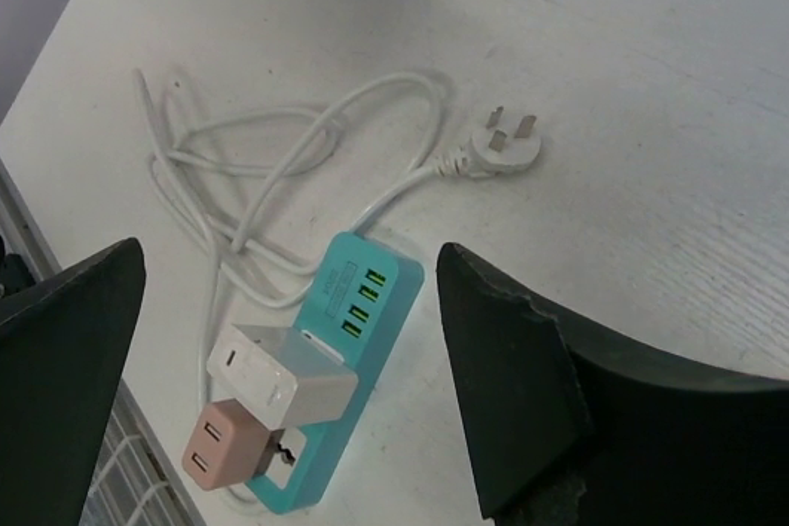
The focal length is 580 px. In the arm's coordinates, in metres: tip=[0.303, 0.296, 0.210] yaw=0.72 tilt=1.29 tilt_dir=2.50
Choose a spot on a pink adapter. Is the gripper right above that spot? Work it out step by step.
Pink adapter: at (228, 443)
Spot straight below the gripper: (520, 325)
Error right in the picture ≈ -0.132 m
Error up in the picture ≈ -0.058 m
Picture right, in the arm's axes = (cos(yaw), sin(yaw)) = (cos(0.72), sin(0.72)) = (0.752, 0.659)
Picture up, in the arm's axes = (-sin(yaw), cos(yaw)) = (-0.659, 0.752)
Move = error right · picture right + error up · picture up = -0.132 · (0.752, 0.659) + (-0.058) · (-0.659, 0.752) = (-0.061, -0.131) m
New position = tip + move = (0.303, 0.296) + (-0.061, -0.131) = (0.242, 0.165) m
Length of the move = √((-0.061)² + (-0.131)²) = 0.145 m
Lined up (within 0.02 m)? 0.145 ≥ 0.02, so no
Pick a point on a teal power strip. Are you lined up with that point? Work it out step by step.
Teal power strip: at (336, 339)
Spot straight below the gripper: (520, 325)
Error right in the picture ≈ -0.092 m
Error up in the picture ≈ -0.005 m
Picture right, in the arm's axes = (cos(yaw), sin(yaw)) = (cos(0.72), sin(0.72)) = (0.752, 0.659)
Picture up, in the arm's axes = (-sin(yaw), cos(yaw)) = (-0.659, 0.752)
Move = error right · picture right + error up · picture up = -0.092 · (0.752, 0.659) + (-0.005) · (-0.659, 0.752) = (-0.066, -0.064) m
New position = tip + move = (0.303, 0.296) + (-0.066, -0.064) = (0.237, 0.232) m
Length of the move = √((-0.066)² + (-0.064)²) = 0.092 m
Lined up (within 0.02 m)? 0.092 ≥ 0.02, so no
